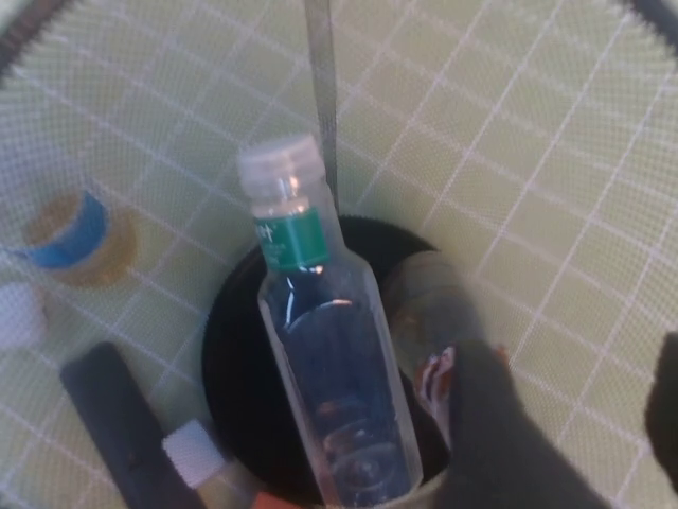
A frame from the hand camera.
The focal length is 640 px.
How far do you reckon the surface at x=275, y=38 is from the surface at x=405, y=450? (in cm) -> 35.8 centimeters.
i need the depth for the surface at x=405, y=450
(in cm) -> 31.1 centimeters.
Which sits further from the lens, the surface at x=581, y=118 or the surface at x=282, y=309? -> The surface at x=581, y=118.
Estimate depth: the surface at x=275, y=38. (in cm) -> 52.5 centimeters.
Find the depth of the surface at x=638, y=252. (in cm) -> 46.6 centimeters.
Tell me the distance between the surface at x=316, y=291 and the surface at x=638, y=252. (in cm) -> 29.1 centimeters.
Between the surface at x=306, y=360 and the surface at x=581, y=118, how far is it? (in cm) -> 32.9 centimeters.
